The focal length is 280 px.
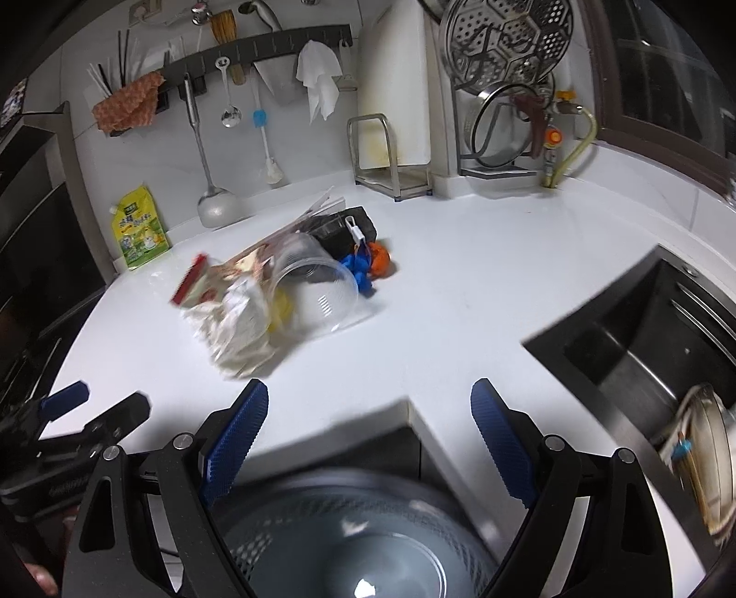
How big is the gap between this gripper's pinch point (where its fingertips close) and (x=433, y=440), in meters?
0.062

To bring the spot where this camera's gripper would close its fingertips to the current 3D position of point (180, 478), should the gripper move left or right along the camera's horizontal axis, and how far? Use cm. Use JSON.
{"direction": "left", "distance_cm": 5.2}

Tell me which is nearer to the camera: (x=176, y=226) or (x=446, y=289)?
(x=446, y=289)

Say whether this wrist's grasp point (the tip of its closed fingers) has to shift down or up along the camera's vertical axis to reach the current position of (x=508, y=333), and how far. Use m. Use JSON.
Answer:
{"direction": "up", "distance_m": 0.022}

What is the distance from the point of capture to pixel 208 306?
18.1 centimetres

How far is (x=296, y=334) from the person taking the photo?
0.235m

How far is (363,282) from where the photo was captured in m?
0.261

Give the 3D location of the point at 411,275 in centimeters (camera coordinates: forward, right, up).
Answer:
(28.8, 4.4, 4.0)

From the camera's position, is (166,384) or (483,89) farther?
(483,89)

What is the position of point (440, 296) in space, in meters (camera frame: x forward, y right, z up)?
(0.254, 0.065, 0.017)

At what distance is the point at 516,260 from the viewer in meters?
0.287

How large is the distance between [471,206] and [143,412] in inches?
19.90

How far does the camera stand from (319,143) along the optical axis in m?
0.577

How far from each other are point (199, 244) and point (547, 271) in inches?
23.97

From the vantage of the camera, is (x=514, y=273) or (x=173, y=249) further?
(x=173, y=249)

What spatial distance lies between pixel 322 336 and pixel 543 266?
249mm

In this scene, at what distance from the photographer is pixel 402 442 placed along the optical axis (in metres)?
0.215

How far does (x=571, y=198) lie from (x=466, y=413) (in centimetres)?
58.5

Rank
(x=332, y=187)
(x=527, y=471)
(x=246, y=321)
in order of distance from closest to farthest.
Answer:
(x=527, y=471) → (x=246, y=321) → (x=332, y=187)

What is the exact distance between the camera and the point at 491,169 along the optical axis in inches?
17.79

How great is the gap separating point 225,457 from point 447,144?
534mm

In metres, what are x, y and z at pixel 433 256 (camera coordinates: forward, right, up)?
(0.314, 0.073, 0.066)

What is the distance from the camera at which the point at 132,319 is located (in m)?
0.314

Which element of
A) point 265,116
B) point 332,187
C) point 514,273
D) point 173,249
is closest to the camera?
point 514,273

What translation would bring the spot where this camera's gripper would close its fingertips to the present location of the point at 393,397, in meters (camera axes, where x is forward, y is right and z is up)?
(0.049, 0.014, -0.017)

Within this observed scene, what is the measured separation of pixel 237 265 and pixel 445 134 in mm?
419

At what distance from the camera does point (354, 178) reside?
65.1 centimetres
